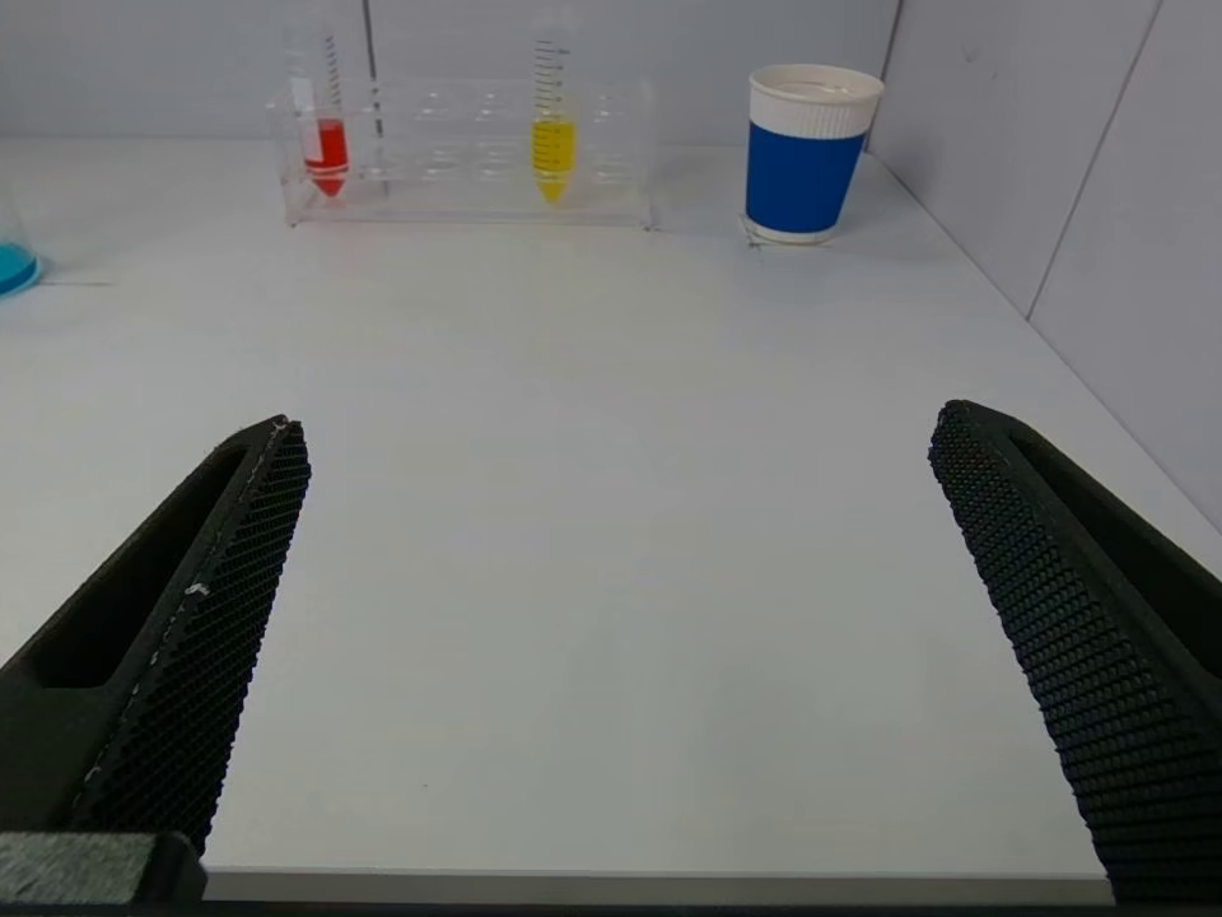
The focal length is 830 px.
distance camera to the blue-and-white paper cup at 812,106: 462 millimetres
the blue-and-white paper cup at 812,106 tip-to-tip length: 110 millimetres
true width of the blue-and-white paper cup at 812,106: 63 millimetres
